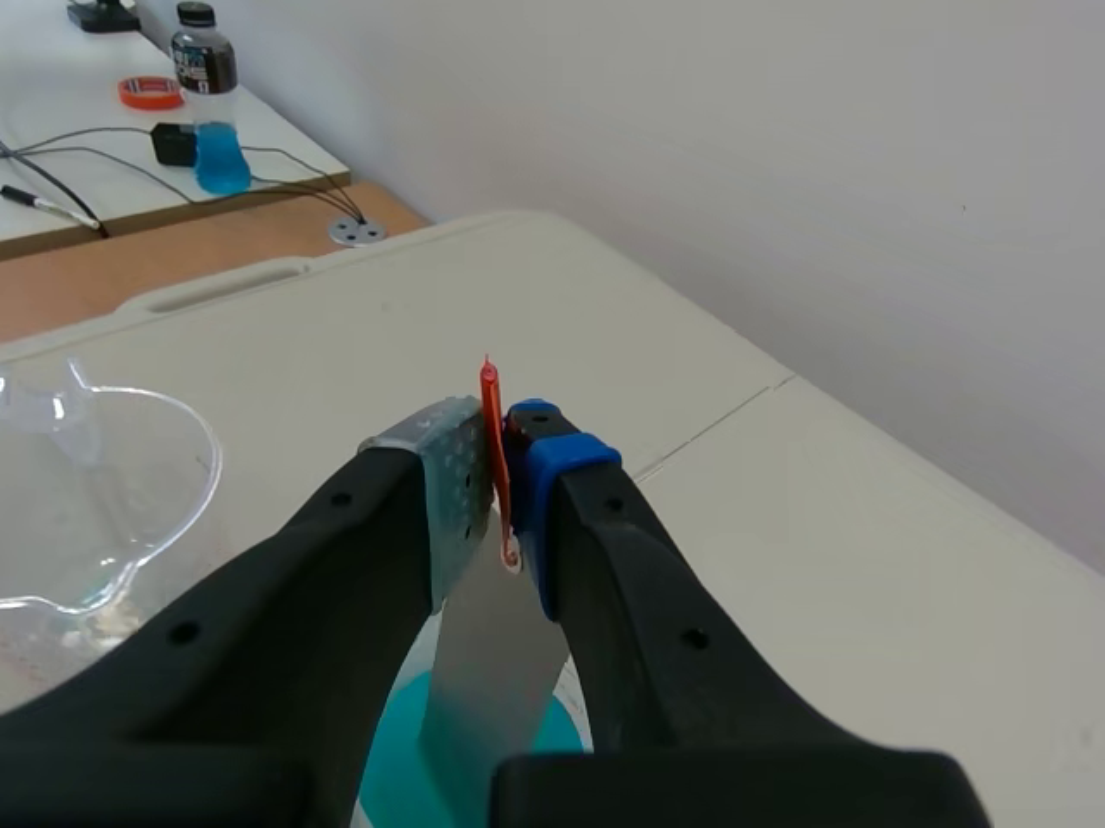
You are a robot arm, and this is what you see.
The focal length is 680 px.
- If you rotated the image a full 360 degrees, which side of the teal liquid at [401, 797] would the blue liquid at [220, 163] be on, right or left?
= left
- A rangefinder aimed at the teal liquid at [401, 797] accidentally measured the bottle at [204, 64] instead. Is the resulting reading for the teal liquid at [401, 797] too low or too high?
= too high
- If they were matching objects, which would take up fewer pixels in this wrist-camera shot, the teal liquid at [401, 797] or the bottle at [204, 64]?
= the bottle
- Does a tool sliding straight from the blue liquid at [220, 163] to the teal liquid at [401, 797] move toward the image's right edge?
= yes
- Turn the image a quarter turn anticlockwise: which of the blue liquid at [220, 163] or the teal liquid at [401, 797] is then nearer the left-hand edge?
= the blue liquid
